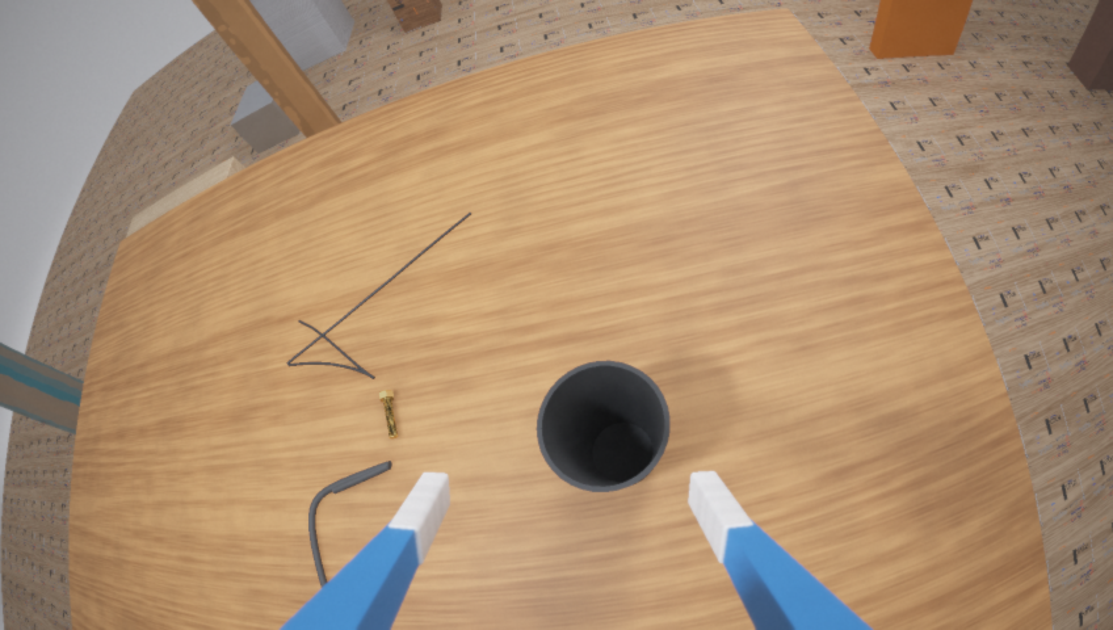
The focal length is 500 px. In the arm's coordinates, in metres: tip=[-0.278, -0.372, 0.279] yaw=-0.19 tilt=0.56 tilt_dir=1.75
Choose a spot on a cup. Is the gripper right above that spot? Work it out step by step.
Cup: at (603, 425)
Going straight down, the gripper lands at: (632, 510)
Gap right in the image ~ -0.019 m
Gap up in the image ~ 0.063 m
Image right, in the arm's axes = (cos(yaw), sin(yaw)) = (cos(-0.19), sin(-0.19)) = (0.982, -0.189)
Image up, in the arm's axes = (-sin(yaw), cos(yaw)) = (0.189, 0.982)
Move = gap right * image right + gap up * image up = -0.019 * (0.982, -0.189) + 0.063 * (0.189, 0.982) = (-0.007, 0.065) m
Target = tip + move = (-0.278, -0.372) + (-0.007, 0.065) = (-0.285, -0.307) m
Length of the move = sqrt((-0.007)**2 + 0.065**2) = 0.065 m
Lined up (within 0.02 m)? 0.065 >= 0.02, so no
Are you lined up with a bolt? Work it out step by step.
Bolt: at (389, 412)
Going straight down, the gripper lands at: (632, 510)
Gap right in the image ~ -0.202 m
Gap up in the image ~ 0.078 m
Image right, in the arm's axes = (cos(yaw), sin(yaw)) = (cos(-0.19), sin(-0.19)) = (0.982, -0.189)
Image up, in the arm's axes = (-sin(yaw), cos(yaw)) = (0.189, 0.982)
Move = gap right * image right + gap up * image up = -0.202 * (0.982, -0.189) + 0.078 * (0.189, 0.982) = (-0.184, 0.115) m
Target = tip + move = (-0.278, -0.372) + (-0.184, 0.115) = (-0.462, -0.257) m
Length of the move = sqrt((-0.184)**2 + 0.115**2) = 0.217 m
Lined up (within 0.02 m)? 0.217 >= 0.02, so no
